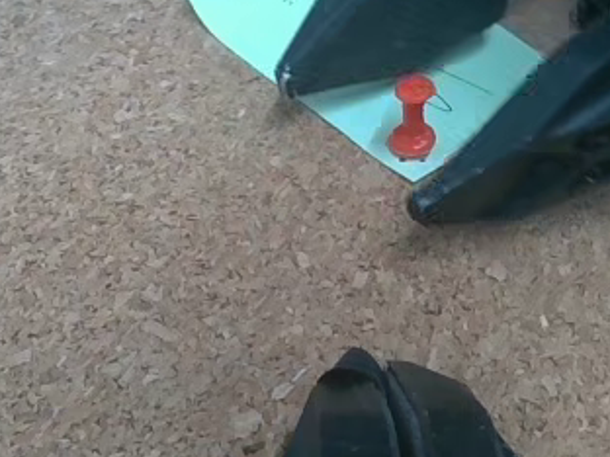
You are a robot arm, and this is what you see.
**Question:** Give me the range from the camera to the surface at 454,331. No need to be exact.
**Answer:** 0.11 meters

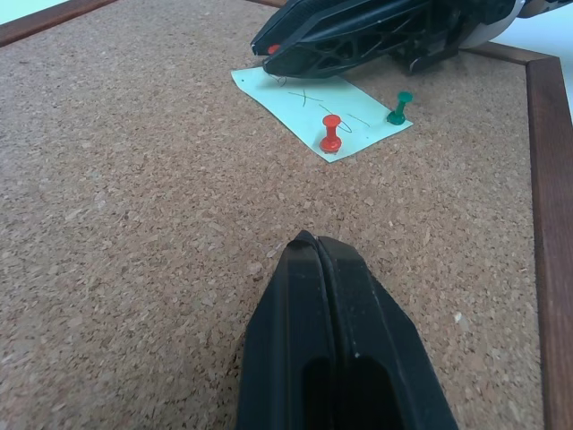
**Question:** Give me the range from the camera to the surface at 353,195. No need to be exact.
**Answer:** 0.13 meters

